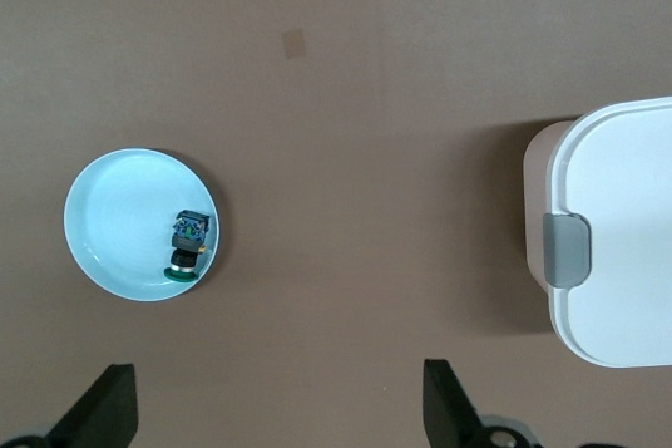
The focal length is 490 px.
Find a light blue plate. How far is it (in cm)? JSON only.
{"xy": [127, 198], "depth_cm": 58.2}
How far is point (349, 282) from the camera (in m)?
0.590
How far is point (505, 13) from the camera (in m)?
0.526
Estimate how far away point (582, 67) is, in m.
0.532
